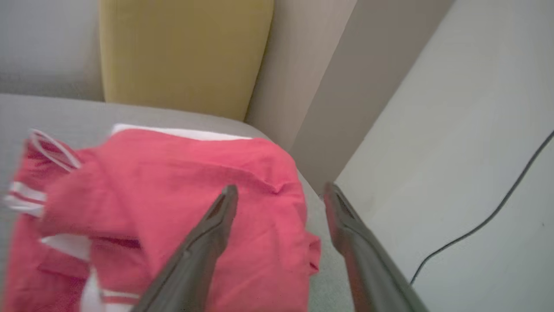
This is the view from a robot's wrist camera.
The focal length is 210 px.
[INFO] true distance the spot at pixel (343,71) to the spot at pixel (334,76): 19 mm
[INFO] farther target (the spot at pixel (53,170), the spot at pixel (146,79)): The spot at pixel (146,79)
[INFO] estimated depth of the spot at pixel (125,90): 413 mm
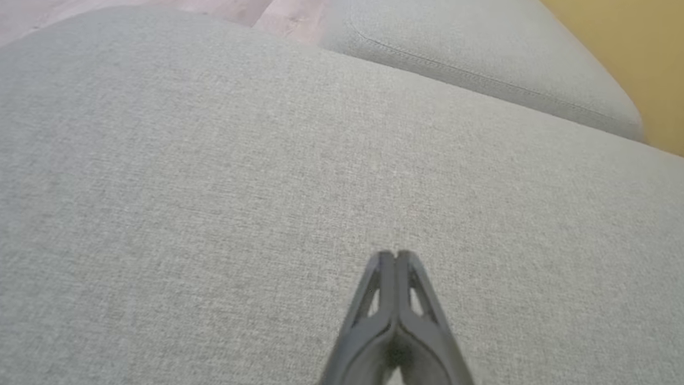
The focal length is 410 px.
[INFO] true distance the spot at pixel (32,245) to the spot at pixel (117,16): 285 mm
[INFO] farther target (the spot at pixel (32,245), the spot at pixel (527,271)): The spot at pixel (527,271)
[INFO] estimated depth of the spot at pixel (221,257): 200 mm
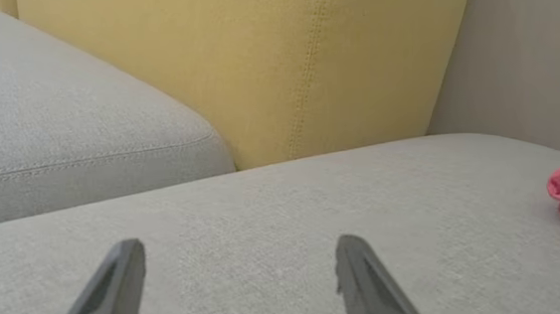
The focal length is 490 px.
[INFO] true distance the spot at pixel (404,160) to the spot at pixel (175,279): 288 mm
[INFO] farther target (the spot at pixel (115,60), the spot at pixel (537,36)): The spot at pixel (115,60)
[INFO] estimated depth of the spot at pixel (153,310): 204 mm
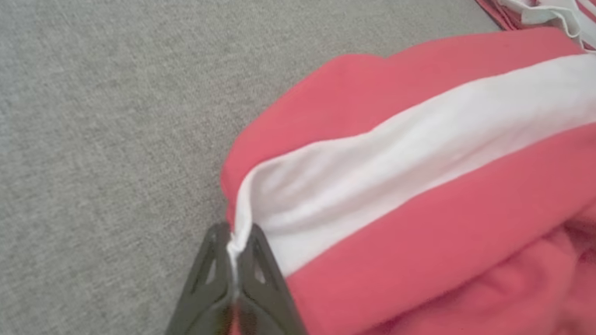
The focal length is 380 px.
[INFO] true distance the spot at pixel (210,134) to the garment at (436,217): 73 mm
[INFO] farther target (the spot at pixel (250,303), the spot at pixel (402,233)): The spot at pixel (402,233)
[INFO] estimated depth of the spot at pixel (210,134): 128 mm
